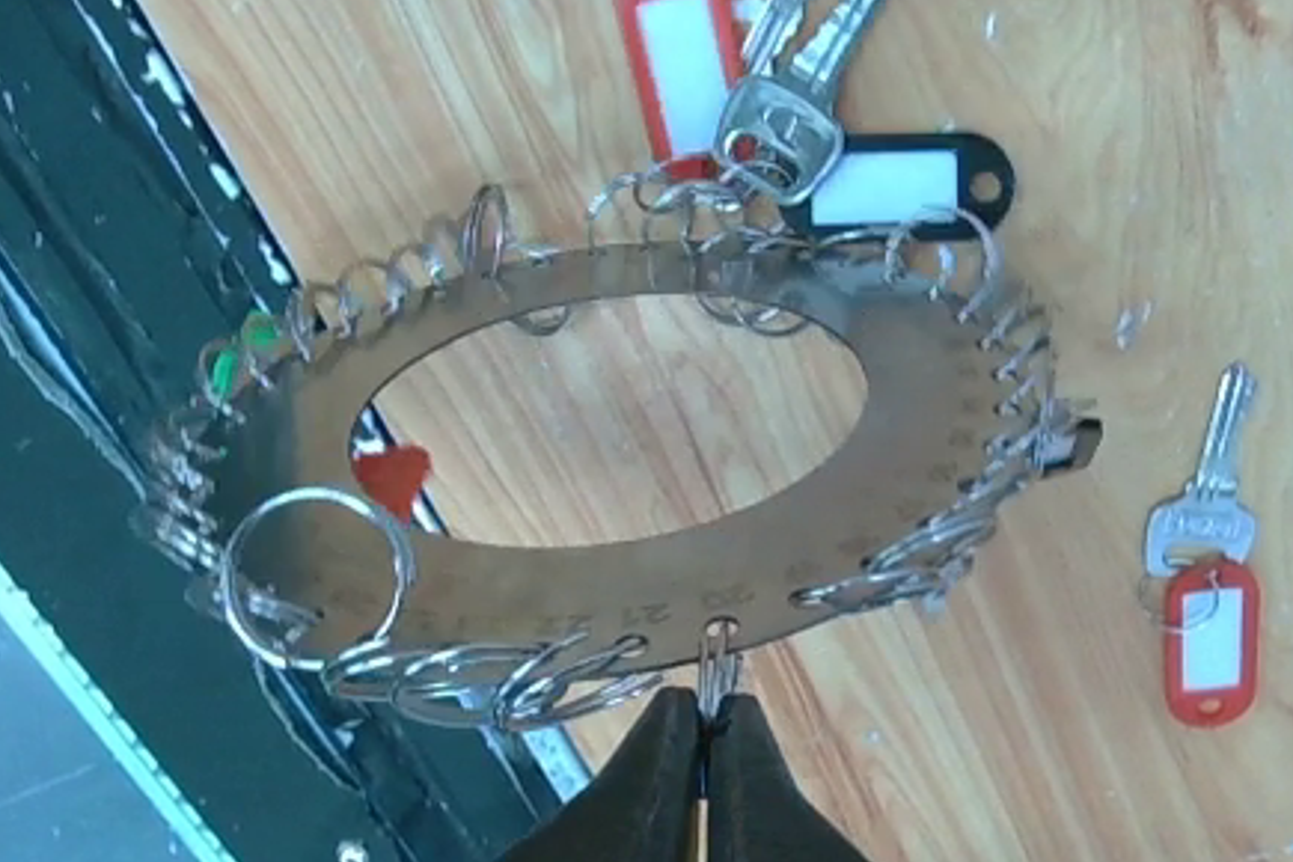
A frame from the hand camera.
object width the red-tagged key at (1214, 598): 0.022 meters
